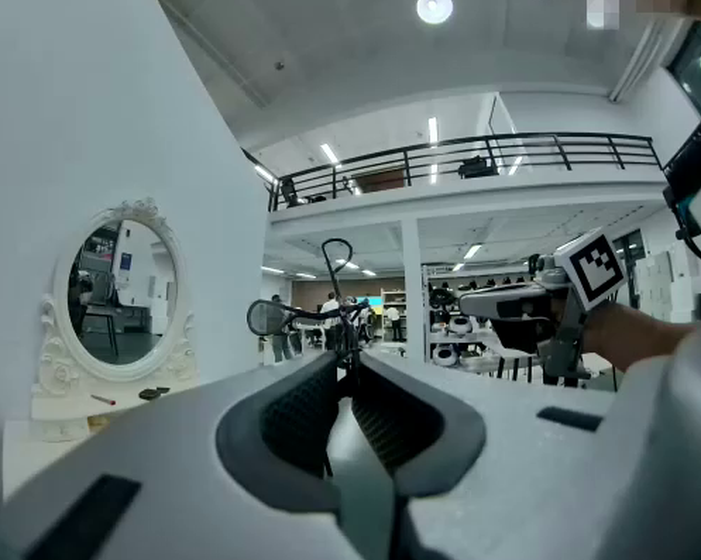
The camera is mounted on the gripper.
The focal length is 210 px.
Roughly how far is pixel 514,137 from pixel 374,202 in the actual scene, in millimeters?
Around 2625 mm.
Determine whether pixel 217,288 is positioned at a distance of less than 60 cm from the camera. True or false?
False.
